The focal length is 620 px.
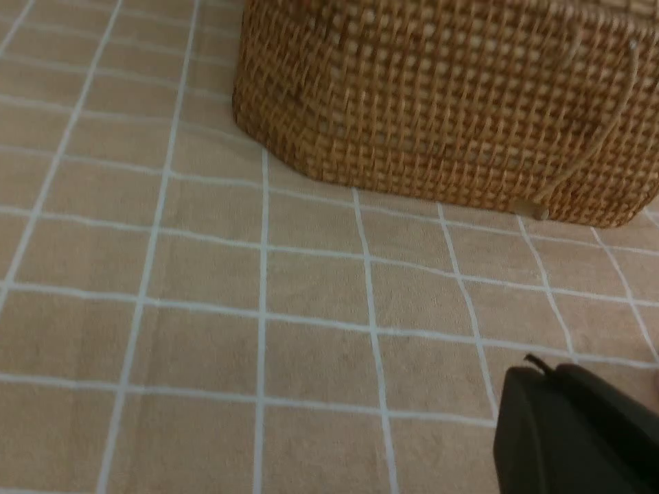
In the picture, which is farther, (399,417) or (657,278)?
(657,278)

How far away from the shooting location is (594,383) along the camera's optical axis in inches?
4.27

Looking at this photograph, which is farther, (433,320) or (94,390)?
(433,320)

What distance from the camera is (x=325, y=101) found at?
0.29m

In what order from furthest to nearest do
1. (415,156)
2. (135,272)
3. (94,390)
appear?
(415,156), (135,272), (94,390)

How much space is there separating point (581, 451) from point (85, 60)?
1.143 ft

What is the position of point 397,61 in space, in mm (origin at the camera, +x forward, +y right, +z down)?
(272, 29, -81)

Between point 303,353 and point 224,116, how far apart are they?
0.17 meters

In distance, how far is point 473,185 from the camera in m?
0.32

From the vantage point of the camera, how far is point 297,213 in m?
0.31

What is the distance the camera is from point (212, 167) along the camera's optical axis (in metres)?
0.32

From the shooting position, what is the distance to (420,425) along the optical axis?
0.24 metres

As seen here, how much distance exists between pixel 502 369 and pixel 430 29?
0.15m

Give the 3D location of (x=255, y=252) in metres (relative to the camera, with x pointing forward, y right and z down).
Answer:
(0.278, -0.034, 0.002)

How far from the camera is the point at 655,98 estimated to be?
29.3cm

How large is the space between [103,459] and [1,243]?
103 mm

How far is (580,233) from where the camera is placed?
0.37 metres

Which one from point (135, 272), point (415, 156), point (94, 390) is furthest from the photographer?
point (415, 156)

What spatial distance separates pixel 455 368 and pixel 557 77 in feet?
0.45

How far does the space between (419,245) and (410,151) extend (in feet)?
0.16

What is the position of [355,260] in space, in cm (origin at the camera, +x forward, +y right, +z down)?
(29.4, 1.2, 0.6)

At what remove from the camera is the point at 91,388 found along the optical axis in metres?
0.21

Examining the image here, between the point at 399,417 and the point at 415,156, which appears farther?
the point at 415,156
